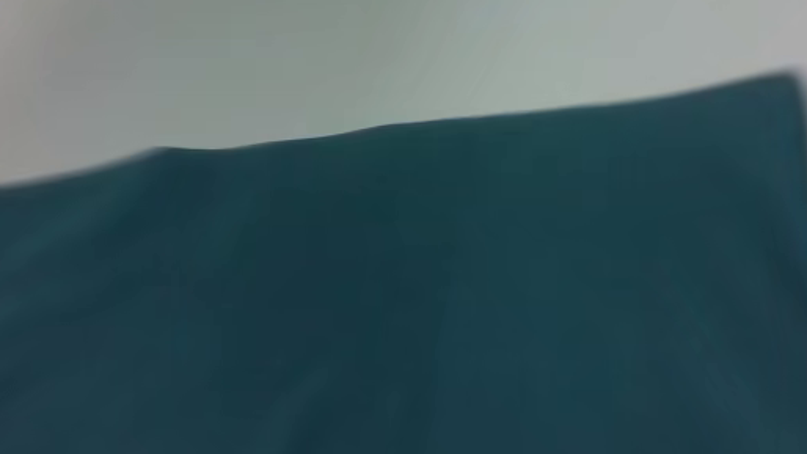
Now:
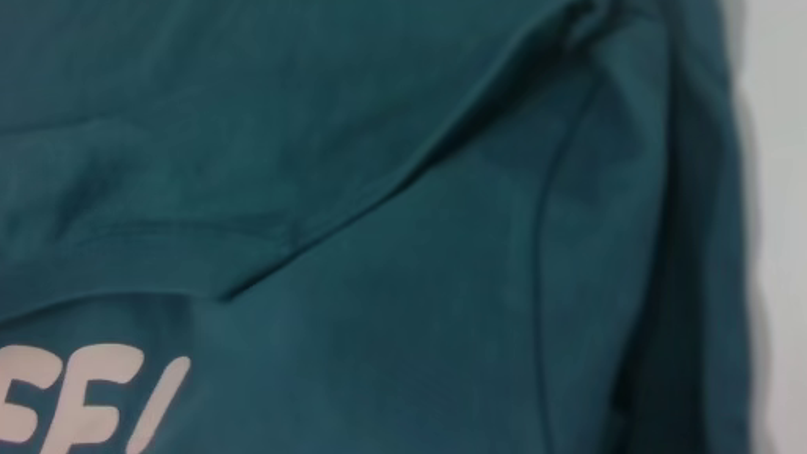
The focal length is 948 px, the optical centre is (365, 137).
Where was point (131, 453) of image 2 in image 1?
out of view
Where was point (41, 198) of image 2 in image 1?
out of view
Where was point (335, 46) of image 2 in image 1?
out of view
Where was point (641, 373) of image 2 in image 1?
out of view
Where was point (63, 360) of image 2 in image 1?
out of view
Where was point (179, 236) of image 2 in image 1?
out of view
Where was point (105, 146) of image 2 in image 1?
out of view
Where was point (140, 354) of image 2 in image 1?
out of view
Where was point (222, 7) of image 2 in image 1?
[315, 439]
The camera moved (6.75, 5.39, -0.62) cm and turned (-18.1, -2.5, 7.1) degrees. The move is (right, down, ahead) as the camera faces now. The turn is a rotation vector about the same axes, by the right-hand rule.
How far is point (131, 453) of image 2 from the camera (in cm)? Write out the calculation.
In image 1: out of view, so can't triangulate
Depth ≈ 31.5 cm
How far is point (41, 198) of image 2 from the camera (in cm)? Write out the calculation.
In image 1: out of view, so can't triangulate
Depth ≈ 40.6 cm
